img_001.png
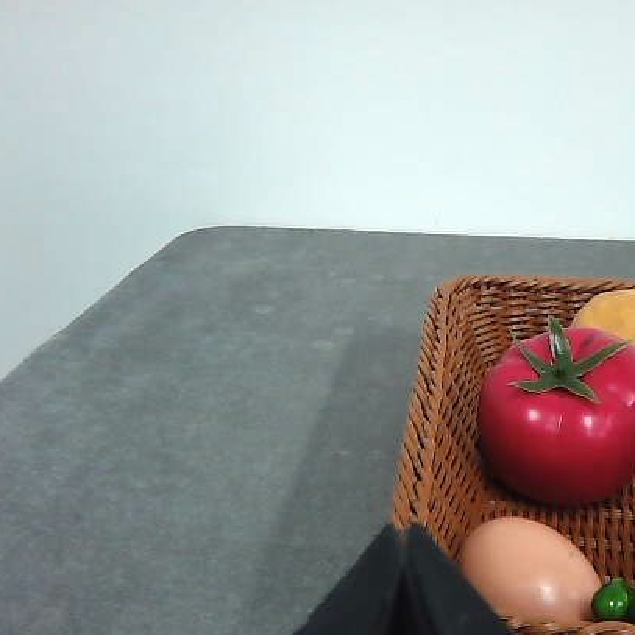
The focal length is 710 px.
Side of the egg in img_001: right.
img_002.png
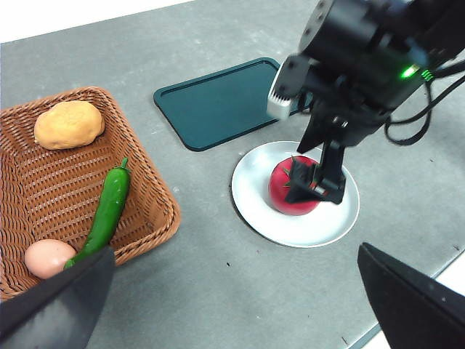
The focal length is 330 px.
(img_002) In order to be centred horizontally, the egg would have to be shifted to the right.
